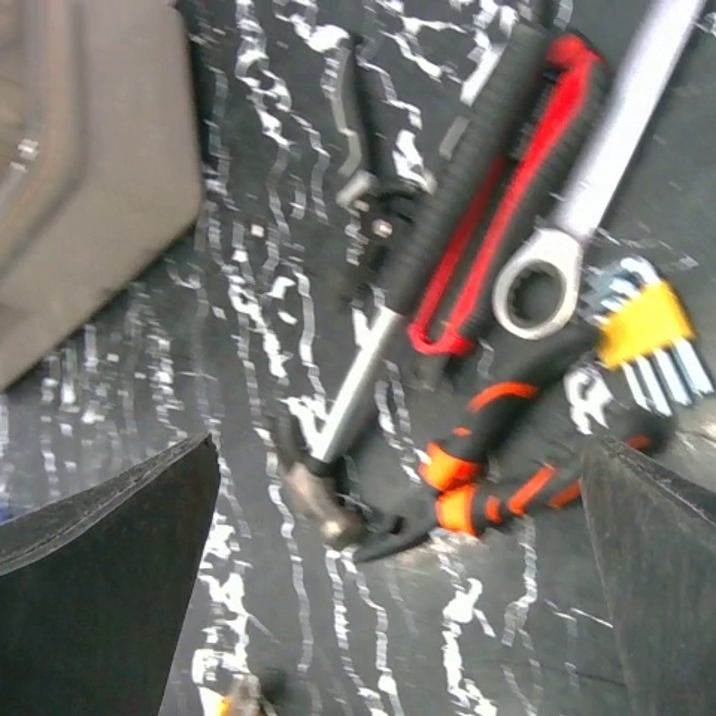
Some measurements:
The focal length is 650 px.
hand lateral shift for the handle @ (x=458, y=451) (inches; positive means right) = 1.0
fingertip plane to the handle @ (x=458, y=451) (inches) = 2.4
